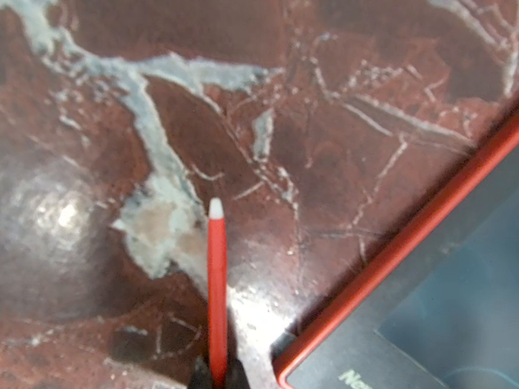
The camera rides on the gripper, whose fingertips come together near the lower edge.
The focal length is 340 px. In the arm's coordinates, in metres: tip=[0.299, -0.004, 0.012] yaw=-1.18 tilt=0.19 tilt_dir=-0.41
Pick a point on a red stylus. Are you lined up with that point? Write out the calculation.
Red stylus: at (218, 278)
Where the gripper would land: (217, 371)
Offset right in the image ≈ 0.000 m
Offset up in the image ≈ 0.032 m
Image right, in the arm's axes = (cos(yaw), sin(yaw)) = (cos(-1.18), sin(-1.18)) = (0.381, -0.925)
Image up, in the arm's axes = (-sin(yaw), cos(yaw)) = (0.925, 0.381)
Move = offset right × image right + offset up × image up = 0.000 × (0.381, -0.925) + 0.032 × (0.925, 0.381) = (0.030, 0.012) m
Target = tip + move = (0.299, -0.004) + (0.030, 0.012) = (0.329, 0.008) m
Length of the move = √(0.030² + 0.012²) = 0.032 m
Lined up (within 0.02 m)? 0.032 ≥ 0.02, so no
